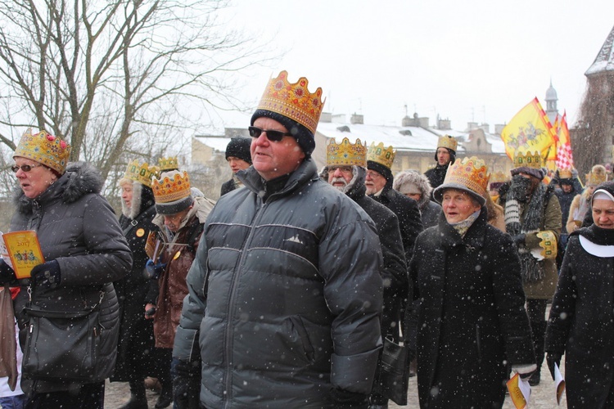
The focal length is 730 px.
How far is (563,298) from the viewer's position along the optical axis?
4898 mm

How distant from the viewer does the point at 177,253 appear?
19.7ft

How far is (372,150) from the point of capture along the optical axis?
681cm

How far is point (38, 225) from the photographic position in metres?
4.70

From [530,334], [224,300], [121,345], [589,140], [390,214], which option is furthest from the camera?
[589,140]

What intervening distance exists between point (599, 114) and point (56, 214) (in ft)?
136

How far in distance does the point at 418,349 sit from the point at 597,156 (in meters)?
39.2

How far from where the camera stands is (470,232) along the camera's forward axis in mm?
4734

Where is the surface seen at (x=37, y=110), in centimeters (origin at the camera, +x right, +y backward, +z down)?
(-550, -1485, -193)

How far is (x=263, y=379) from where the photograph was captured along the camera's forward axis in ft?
10.1

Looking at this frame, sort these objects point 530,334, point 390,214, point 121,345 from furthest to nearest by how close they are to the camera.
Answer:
point 121,345 → point 390,214 → point 530,334

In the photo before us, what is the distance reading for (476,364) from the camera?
4.57 m

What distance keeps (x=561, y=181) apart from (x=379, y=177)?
30.8 ft

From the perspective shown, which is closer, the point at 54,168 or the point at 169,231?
the point at 54,168

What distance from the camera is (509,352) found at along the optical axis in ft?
14.6

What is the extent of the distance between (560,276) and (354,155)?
1818mm

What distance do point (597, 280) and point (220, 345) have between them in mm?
2735

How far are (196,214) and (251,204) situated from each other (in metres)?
2.76

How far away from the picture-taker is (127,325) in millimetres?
6590

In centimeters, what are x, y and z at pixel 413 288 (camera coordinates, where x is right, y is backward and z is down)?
(73, -503, 58)

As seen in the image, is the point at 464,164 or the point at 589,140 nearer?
the point at 464,164

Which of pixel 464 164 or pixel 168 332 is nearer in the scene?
pixel 464 164

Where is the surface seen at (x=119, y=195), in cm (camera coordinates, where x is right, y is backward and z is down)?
(-420, -1630, -19)
